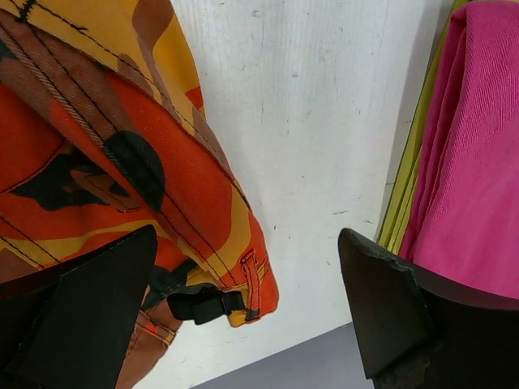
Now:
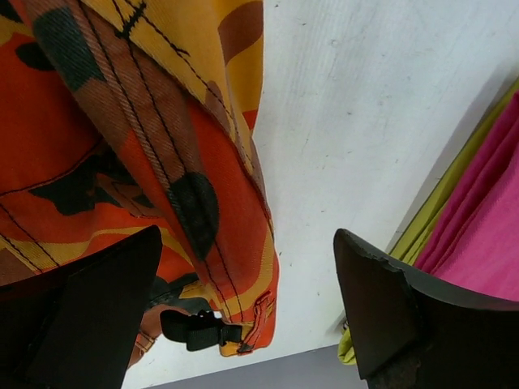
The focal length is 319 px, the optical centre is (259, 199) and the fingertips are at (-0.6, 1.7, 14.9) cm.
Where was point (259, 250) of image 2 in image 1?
[222, 204]
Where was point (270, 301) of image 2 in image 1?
[260, 261]
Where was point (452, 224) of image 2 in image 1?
[432, 159]
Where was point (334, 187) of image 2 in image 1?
[305, 150]
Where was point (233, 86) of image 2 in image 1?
[164, 67]
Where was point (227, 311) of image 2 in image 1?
[214, 272]
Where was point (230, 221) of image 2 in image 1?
[178, 175]
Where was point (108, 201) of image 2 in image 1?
[94, 201]
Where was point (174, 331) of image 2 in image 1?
[182, 311]
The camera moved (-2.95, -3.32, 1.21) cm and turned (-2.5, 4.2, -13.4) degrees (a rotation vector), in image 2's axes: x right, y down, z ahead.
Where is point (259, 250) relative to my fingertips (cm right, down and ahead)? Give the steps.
In image 1: (222, 204)
Lens distortion: small
Corrected for the turn = (222, 204) rotated by (2.5, -4.2, 13.4) degrees = (200, 179)
Disparity in y = 179 - 250 = -71 px
Pixels from centre = 179 - 199 = -20 px
Depth = (focal length * move down - pixels from centre * move ahead) / disparity = (319 * (-3.32) - (-20) * 1.21) / (-71) = (-1059.08 - (-24.2)) / (-71) = -1034.88 / (-71) = 14.6 cm
Right of the camera = (x - centre x) * depth / focal length = (259 - 259) * 14.6 / 319 = 0.0 cm
Down from the camera = (y - centre y) * depth / focal length = (250 - 199) * 14.6 / 319 = 2.3 cm
Offset = (right, down, depth) - fingertips = (0.0, 2.3, 14.6) - (-0.6, 1.7, 14.9) = (0.6, 0.6, -0.3) cm
Is that point where the fingertips would close? yes
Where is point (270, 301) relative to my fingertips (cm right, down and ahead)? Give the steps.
In image 1: (260, 261)
Lens distortion: small
Corrected for the turn = (260, 261) rotated by (2.5, -4.2, 13.4) degrees = (224, 243)
Disparity in y = 243 - 301 = -58 px
Pixels from centre = 243 - 199 = 44 px
Depth = (focal length * move down - pixels from centre * move ahead) / disparity = (319 * (-3.32) - 44 * 1.21) / (-58) = (-1059.08 - 53.24) / (-58) = -1112.32 / (-58) = 19.2 cm
Right of the camera = (x - centre x) * depth / focal length = (270 - 259) * 19.2 / 319 = 0.7 cm
Down from the camera = (y - centre y) * depth / focal length = (301 - 199) * 19.2 / 319 = 6.1 cm
Offset = (right, down, depth) - fingertips = (0.7, 6.1, 19.2) - (-0.6, 1.7, 14.9) = (1.3, 4.4, 4.3) cm
Is that point where the fingertips would close? no
